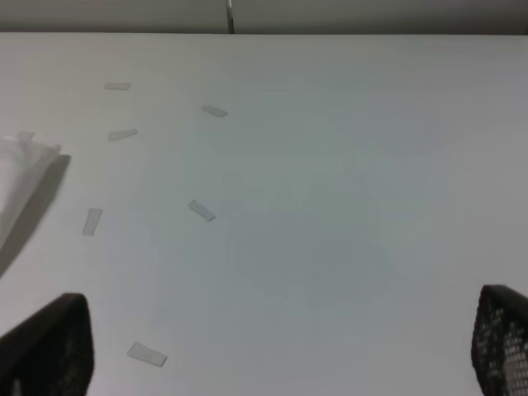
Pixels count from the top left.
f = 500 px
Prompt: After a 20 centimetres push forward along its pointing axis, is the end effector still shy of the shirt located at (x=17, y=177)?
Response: yes

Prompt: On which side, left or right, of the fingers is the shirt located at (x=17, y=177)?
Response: left

